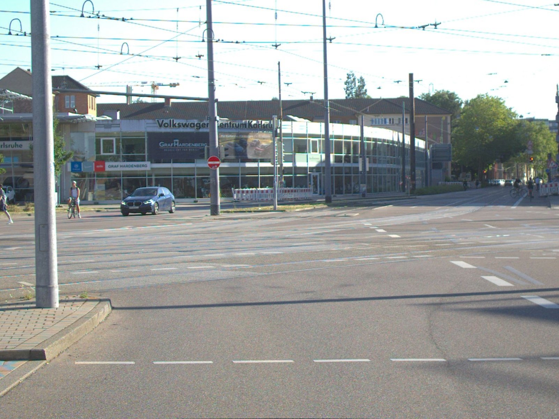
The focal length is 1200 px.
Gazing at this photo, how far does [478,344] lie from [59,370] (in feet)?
14.5

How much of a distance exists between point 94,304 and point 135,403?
5.92 meters

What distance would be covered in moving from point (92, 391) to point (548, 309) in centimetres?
797

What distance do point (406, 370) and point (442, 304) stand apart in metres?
5.78

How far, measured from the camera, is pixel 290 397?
8815 mm

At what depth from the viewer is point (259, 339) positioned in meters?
12.4

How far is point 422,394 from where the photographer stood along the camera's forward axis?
29.7 feet

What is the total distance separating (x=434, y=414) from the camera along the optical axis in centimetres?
816

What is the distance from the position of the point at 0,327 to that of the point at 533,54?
27.8m

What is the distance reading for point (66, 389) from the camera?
907cm

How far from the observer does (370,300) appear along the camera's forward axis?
16.2 metres

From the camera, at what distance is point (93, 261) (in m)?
24.1

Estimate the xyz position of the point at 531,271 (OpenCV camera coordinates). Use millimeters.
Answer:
(4311, 1060, 20532)

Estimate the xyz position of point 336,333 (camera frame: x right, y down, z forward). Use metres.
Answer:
(0.61, 1.31, 12.69)

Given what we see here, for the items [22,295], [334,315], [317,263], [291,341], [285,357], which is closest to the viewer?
[285,357]

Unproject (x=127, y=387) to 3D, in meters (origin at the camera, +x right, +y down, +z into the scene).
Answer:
(-1.17, 1.36, 9.19)

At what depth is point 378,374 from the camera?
1003cm

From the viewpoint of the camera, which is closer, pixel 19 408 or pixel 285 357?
pixel 19 408

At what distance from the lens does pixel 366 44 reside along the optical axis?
111ft

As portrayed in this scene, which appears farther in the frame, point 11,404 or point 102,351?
point 102,351

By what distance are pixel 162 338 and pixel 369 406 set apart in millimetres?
4067

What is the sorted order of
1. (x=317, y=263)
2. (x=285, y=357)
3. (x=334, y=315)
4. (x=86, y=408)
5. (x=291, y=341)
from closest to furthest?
(x=86, y=408)
(x=285, y=357)
(x=291, y=341)
(x=334, y=315)
(x=317, y=263)

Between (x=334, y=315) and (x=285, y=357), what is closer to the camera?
(x=285, y=357)
